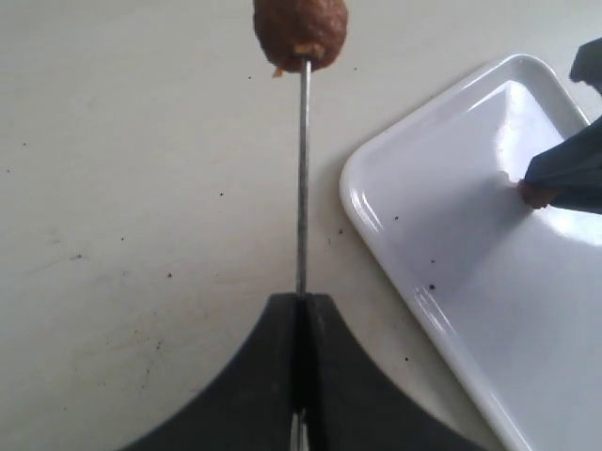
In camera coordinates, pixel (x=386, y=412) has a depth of 2.7 in.
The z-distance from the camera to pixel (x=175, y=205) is 9.8 in.
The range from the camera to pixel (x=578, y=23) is 14.3 in.
